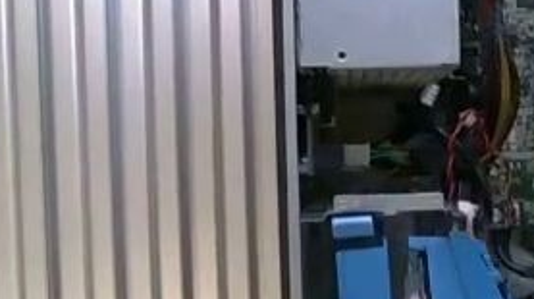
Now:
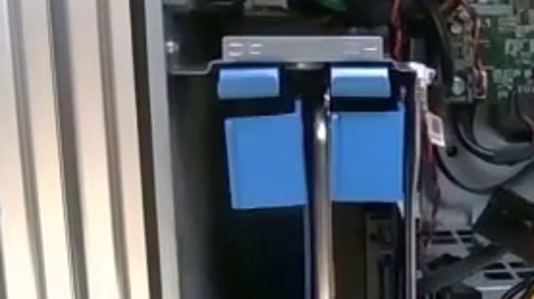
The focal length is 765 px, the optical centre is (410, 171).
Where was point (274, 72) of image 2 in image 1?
[369, 218]
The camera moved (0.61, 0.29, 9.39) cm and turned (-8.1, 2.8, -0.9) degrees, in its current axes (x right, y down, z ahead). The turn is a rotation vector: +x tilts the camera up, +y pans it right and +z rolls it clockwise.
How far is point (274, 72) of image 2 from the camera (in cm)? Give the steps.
Match in image 1: (369, 218)
Lens distortion: small
Corrected for the turn = (369, 218) rotated by (8.1, -2.8, 0.9) degrees = (331, 109)
Disparity in x = 331 - 274 = 57 px
Pixels from centre = 331 - 410 = -79 px
Depth = (focal length * move right - pixels from centre * move ahead) / disparity = (765 * 0.61 - (-79) * 9.39) / 57 = (466.65 - (-741.81)) / 57 = 1208.46 / 57 = 21.2 cm
